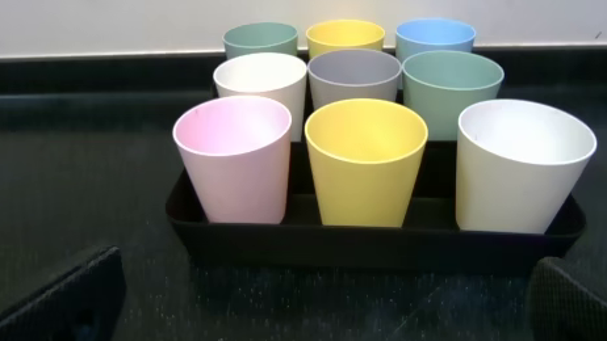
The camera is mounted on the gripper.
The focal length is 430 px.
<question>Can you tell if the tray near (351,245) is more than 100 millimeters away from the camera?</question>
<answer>yes</answer>
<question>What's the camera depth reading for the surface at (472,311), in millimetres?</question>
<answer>256 millimeters</answer>
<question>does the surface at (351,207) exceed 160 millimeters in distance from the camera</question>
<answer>yes</answer>
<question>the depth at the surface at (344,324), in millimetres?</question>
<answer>253 millimeters</answer>
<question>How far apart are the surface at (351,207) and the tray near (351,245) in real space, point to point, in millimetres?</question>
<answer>25 millimeters</answer>
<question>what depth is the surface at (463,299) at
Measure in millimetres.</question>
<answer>263 millimeters</answer>
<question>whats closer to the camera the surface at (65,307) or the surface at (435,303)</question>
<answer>the surface at (65,307)</answer>
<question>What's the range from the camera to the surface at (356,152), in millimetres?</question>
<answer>308 millimeters</answer>
